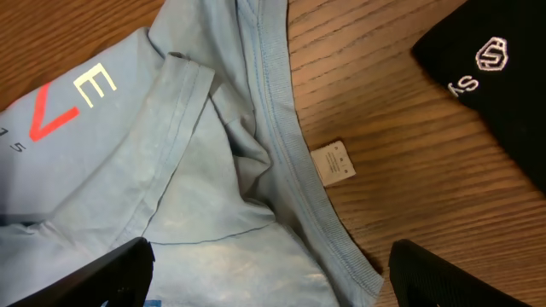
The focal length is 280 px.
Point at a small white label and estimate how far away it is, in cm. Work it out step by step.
Location: (333, 162)
Edges: (326, 145), (340, 180)
Apparent size = √((340 - 326)² + (180 - 145)²) = 38 px
Actual size ≈ 2.7 cm
Depth = focal length · actual size / apparent size = 280 · 2.7 / 38 = 19.9 cm
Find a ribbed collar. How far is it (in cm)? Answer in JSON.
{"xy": [286, 145], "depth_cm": 19.9}
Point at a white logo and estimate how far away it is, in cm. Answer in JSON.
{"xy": [492, 55], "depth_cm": 14.8}
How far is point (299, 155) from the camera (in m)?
0.198
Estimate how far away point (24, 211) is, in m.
0.266
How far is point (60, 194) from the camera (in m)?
0.252
